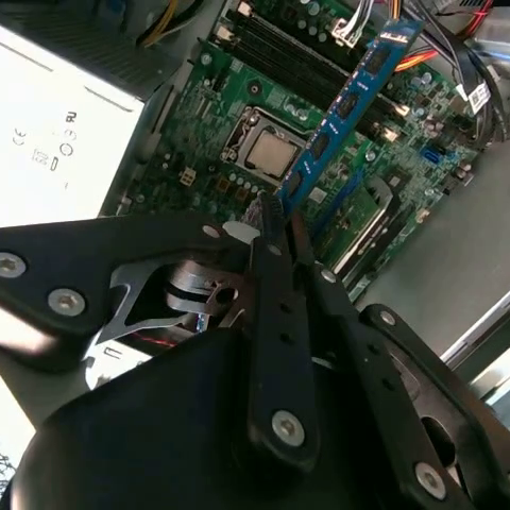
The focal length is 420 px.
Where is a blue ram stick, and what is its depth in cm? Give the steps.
Location: (387, 50)
Opposite edges: (282, 202), (406, 21)
Size in pixels = √((406 - 282)² + (202 - 21)²) = 219 px
Physical size ≈ 7.8 cm
Distance = focal length × physical size / size in pixels = 420 × 7.8 / 219 = 15.0 cm
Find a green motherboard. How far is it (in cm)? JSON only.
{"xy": [236, 126], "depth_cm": 34.5}
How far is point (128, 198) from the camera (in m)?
0.381
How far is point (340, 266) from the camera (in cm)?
33.1
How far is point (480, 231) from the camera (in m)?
0.324
